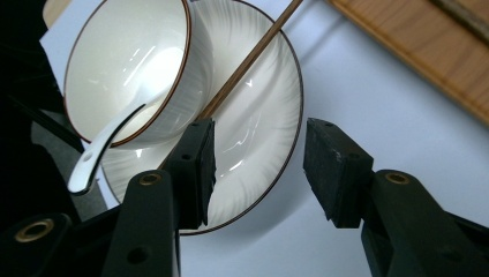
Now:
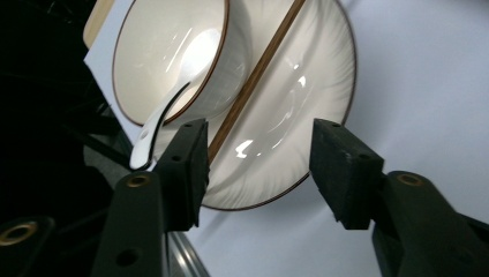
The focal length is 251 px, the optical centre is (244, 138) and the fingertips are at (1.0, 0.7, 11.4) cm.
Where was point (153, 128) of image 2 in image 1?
[99, 151]
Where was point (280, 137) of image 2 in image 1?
[239, 160]
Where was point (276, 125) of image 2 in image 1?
[229, 148]
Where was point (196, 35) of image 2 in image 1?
[159, 51]
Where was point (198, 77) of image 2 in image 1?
[155, 99]
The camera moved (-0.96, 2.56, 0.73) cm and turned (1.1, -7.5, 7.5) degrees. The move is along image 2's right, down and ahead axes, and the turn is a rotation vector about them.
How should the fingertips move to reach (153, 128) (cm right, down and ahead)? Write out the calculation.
Match in image 1: (99, 151)
Lens distortion: small
Corrected for the turn = (99, 151) rotated by (-1.1, 7.5, -7.5) degrees = (143, 170)
Disparity in y = 170 - 128 = 42 px
Pixels from centre = 170 - 138 = 32 px
Depth = (focal length * move down - pixels from centre * move ahead) / disparity = (251 * 2.56 - 32 * 0.73) / 42 = (642.56 - 23.36) / 42 = 619.2 / 42 = 14.7 cm
Right of the camera = (x - centre x) * depth / focal length = (153 - 244) * 14.7 / 251 = -5.3 cm
Down from the camera = (y - centre y) * depth / focal length = (128 - 138) * 14.7 / 251 = -0.6 cm
Offset = (right, down, depth) - fingertips = (-5.3, -0.6, 14.7) - (1.0, 0.7, 11.4) = (-6.3, -1.3, 3.3) cm
Between the fingers? no
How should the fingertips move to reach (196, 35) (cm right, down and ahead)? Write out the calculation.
Match in image 1: (159, 51)
Lens distortion: small
Corrected for the turn = (159, 51) rotated by (-1.1, 7.5, -7.5) degrees = (185, 69)
Disparity in y = 69 - 35 = 34 px
Pixels from centre = 69 - 138 = -69 px
Depth = (focal length * move down - pixels from centre * move ahead) / disparity = (251 * 2.56 - (-69) * 0.73) / 34 = (642.56 - (-50.37)) / 34 = 692.93 / 34 = 20.4 cm
Right of the camera = (x - centre x) * depth / focal length = (196 - 244) * 20.4 / 251 = -3.9 cm
Down from the camera = (y - centre y) * depth / focal length = (35 - 138) * 20.4 / 251 = -8.4 cm
Offset = (right, down, depth) - fingertips = (-3.9, -8.4, 20.4) - (1.0, 0.7, 11.4) = (-4.9, -9.1, 9.0) cm
Between the fingers? no
